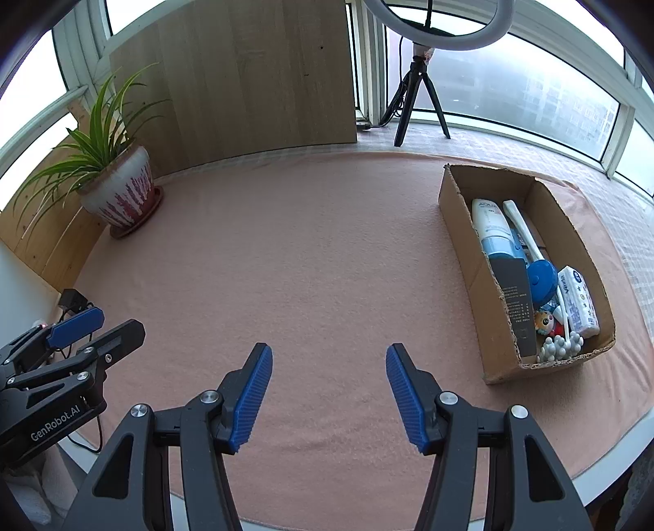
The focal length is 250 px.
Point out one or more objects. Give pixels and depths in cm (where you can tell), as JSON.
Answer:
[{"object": "black card", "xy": [517, 302], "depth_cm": 18.6}, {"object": "white stick", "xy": [521, 228], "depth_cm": 25.0}, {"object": "blue round lid", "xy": [541, 278], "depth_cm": 18.7}, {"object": "cardboard box", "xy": [462, 228], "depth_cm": 24.5}, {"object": "tissue pack", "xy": [578, 302]}]

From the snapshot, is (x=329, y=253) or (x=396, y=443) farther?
(x=329, y=253)

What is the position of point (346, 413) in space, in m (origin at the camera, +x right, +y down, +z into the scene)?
(0.016, 0.113, 0.198)

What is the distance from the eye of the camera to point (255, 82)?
1.160 ft

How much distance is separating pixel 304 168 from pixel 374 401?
37.1cm

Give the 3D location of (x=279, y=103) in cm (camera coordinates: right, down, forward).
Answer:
(-9.3, -34.5, 39.0)

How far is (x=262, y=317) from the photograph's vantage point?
0.849 feet

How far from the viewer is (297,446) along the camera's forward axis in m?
0.18

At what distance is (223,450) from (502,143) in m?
0.72

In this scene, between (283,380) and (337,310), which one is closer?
(283,380)

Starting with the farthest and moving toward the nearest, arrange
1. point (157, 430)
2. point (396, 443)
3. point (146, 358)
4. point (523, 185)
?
point (523, 185) > point (146, 358) > point (396, 443) > point (157, 430)

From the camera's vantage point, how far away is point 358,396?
0.21 meters

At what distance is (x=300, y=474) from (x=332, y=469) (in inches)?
1.13

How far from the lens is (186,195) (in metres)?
0.42

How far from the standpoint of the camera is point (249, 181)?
15.95 inches

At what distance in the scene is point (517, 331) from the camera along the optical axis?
0.592 feet

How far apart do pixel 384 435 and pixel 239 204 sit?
0.37m

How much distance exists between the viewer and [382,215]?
32.2 centimetres
